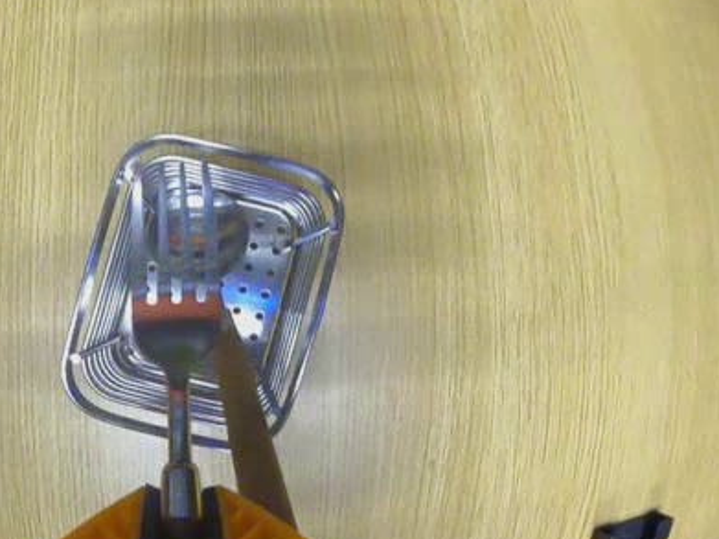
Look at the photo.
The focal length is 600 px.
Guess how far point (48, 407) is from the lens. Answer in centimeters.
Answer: 25.3 cm
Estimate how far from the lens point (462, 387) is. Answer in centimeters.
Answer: 29.2 cm
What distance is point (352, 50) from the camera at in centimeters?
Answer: 29.3 cm
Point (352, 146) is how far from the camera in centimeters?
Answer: 28.9 cm
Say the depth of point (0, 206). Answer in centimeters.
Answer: 25.3 cm
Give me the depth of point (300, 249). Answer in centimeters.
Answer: 27.7 cm
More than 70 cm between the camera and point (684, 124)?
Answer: no
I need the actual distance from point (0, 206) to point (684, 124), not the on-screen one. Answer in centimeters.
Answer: 39.8 cm
